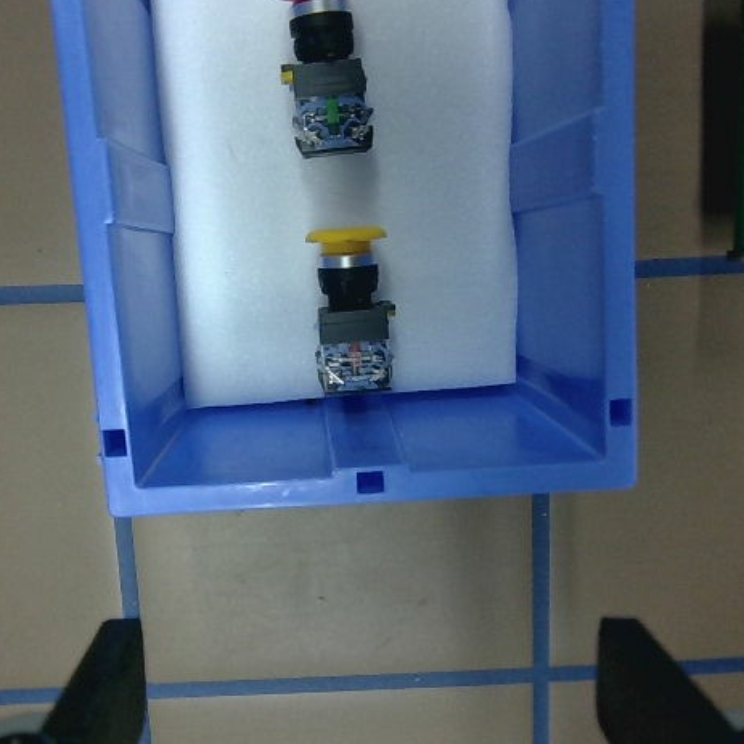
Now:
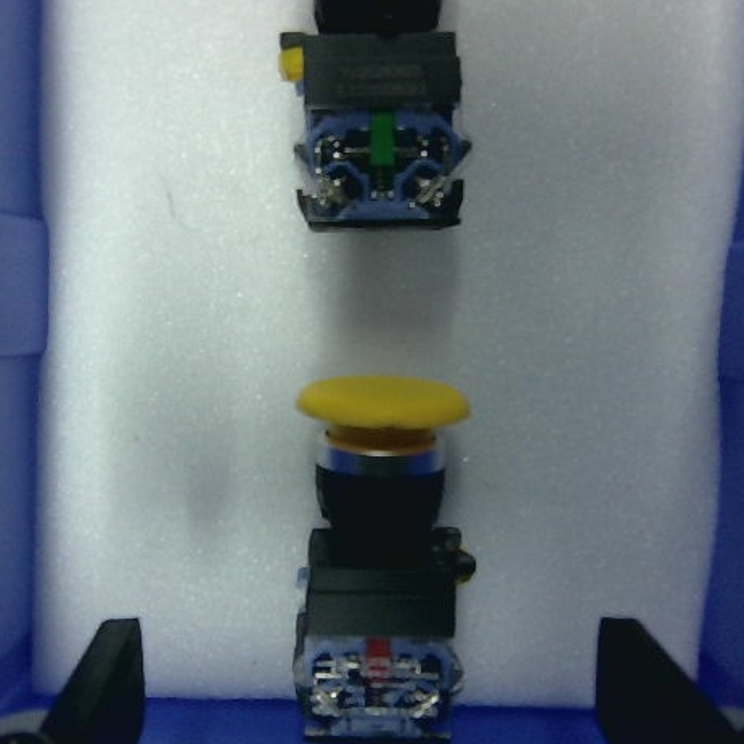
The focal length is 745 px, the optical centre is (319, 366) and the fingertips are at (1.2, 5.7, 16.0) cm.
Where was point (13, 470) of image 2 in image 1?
[170, 290]
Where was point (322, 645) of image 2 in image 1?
[329, 349]
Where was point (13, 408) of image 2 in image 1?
[167, 259]
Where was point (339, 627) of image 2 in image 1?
[336, 339]
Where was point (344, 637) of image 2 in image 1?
[338, 344]
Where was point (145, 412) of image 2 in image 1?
[229, 258]
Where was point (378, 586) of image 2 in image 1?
[352, 319]
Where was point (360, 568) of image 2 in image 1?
[342, 311]
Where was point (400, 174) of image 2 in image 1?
[342, 126]
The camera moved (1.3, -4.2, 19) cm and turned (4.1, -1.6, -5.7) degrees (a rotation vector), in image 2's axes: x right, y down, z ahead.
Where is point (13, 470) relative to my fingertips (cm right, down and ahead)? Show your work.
Match in image 1: (170, 290)
Lens distortion: small
With the camera's turn undone = (170, 290) rotated by (-4.1, 1.6, 5.7) degrees = (198, 331)
Disparity in x = 198 - 13 = 185 px
Pixels from centre = 198 - 319 = -121 px
Depth = (focal length * move right - pixels from centre * move ahead) / disparity = (745 * 1.3 - (-121) * 19) / 185 = (968.5 - (-2299)) / 185 = 3267.5 / 185 = 17.7 cm
Right of the camera = (x - centre x) * depth / focal length = (13 - 319) * 17.7 / 745 = -7.3 cm
Down from the camera = (y - centre y) * depth / focal length = (470 - 366) * 17.7 / 745 = 2.5 cm
From the fingertips = (right, down, depth) - fingertips = (-7.3, 2.5, 17.7) - (1.2, 5.7, 16.0) = (-8.5, -3.2, 1.7) cm
If I closed now, would that point be between the fingertips? no
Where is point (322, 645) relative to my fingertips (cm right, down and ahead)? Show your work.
Match in image 1: (329, 349)
Lens distortion: small
With the camera's turn undone = (329, 349) rotated by (-4.1, 1.6, 5.7) degrees = (349, 404)
Disparity in y = 404 - 645 = -241 px
Pixels from centre = 404 - 366 = 38 px
Depth = (focal length * move down - pixels from centre * move ahead) / disparity = (745 * (-4.2) - 38 * 19) / (-241) = (-3129 - 722) / (-241) = -3851 / (-241) = 16.0 cm
Right of the camera = (x - centre x) * depth / focal length = (322 - 319) * 16.0 / 745 = 0.1 cm
Down from the camera = (y - centre y) * depth / focal length = (645 - 366) * 16.0 / 745 = 6.0 cm
From the fingertips = (right, down, depth) - fingertips = (0.1, 6.0, 16.0) - (1.2, 5.7, 16.0) = (-1.1, 0.3, 0.0) cm
If I closed now, would that point be between the fingertips? yes
